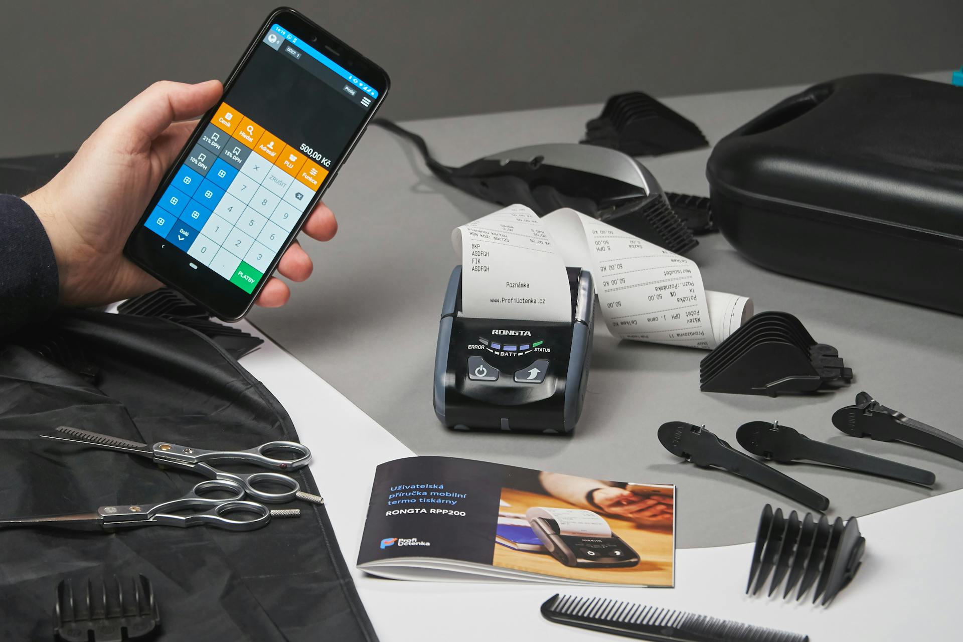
### Determine the distance from the printed receipt seen at x=614, y=263 to the smartphone seen at x=257, y=164. Report lengths in cm.
~20.4 cm

### will need to grip the smartphone seen at x=257, y=164, how wide is it
Report lengths in cm.
~7.6 cm

### The mobile thermal printer seen at x=514, y=366 — how wide is it in reality? Report lengths in cm.
~8.1 cm

### How long is the smartphone seen at x=257, y=164? Report lengths in cm.
~16.3 cm

